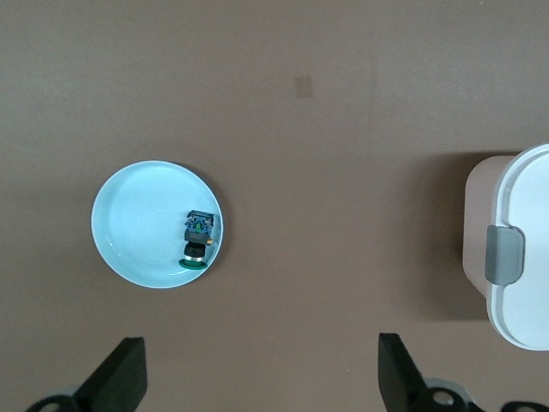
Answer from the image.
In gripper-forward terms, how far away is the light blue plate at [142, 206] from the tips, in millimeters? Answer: Roughly 401 mm.
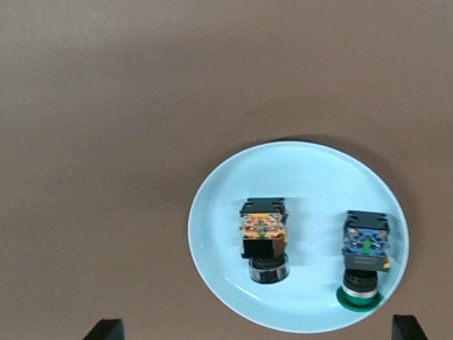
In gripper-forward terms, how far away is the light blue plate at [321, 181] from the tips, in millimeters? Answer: Roughly 211 mm.
